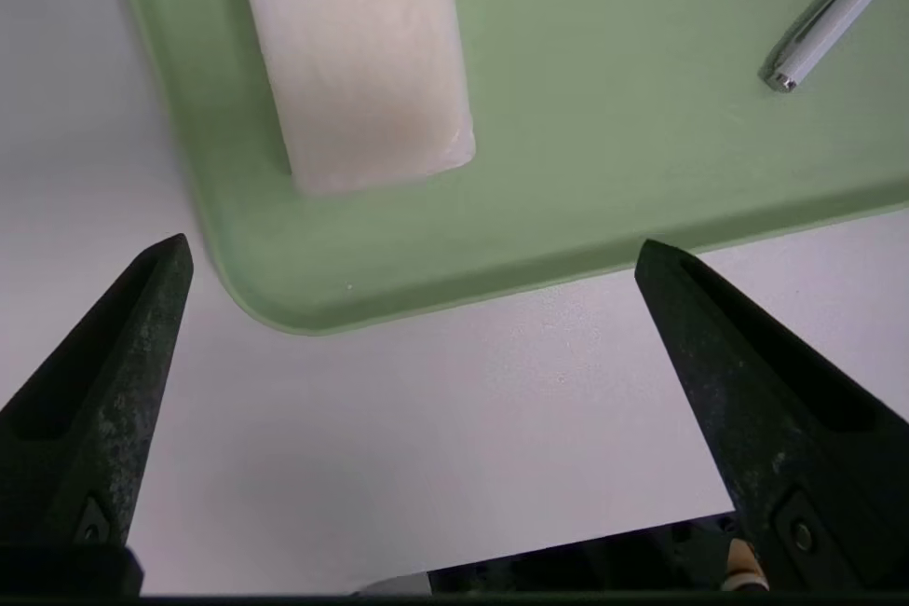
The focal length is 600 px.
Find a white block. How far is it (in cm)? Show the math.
Pixel: (357, 55)
Edge pixels: (266, 67), (460, 39)
Size in the image = sqrt((460 - 266)**2 + (67 - 39)**2) = 196 px
True size ~ 5.9 cm
Distance = focal length * true size / size in the image = 600 * 5.9 / 196 = 18.1 cm
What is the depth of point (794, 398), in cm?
8.0
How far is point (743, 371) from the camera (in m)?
0.09
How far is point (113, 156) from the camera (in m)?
0.21
